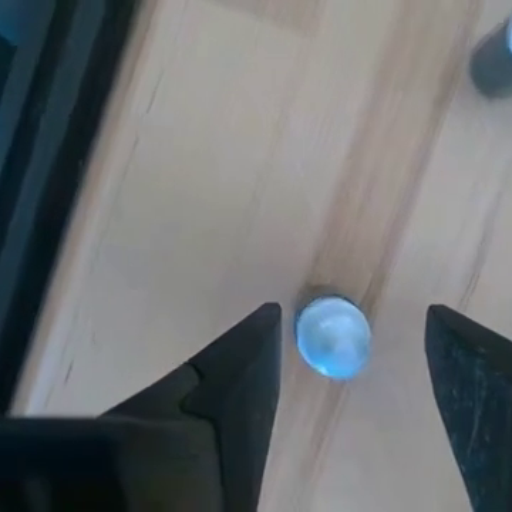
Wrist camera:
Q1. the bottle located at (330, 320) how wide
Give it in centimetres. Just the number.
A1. 1.8

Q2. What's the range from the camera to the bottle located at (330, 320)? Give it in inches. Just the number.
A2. 4.3

